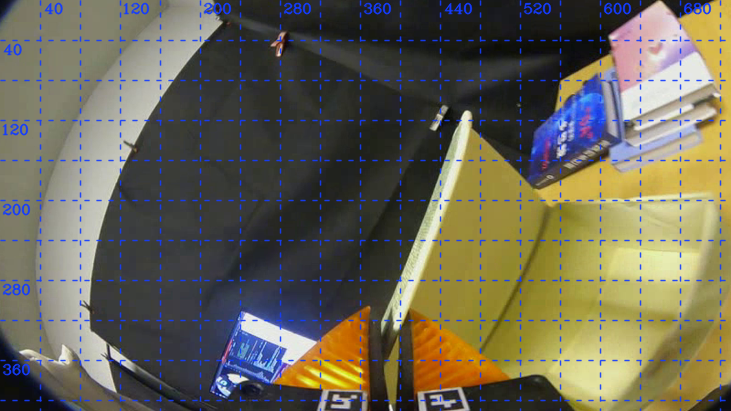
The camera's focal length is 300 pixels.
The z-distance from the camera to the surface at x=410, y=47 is 32.8 inches.
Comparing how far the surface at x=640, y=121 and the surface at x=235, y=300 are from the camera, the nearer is the surface at x=640, y=121.
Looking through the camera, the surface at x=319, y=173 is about 39.9 inches away.
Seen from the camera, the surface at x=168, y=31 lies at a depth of 45.1 inches.
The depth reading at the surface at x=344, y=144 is 40.7 inches.
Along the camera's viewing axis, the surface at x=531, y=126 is 35.5 inches out.
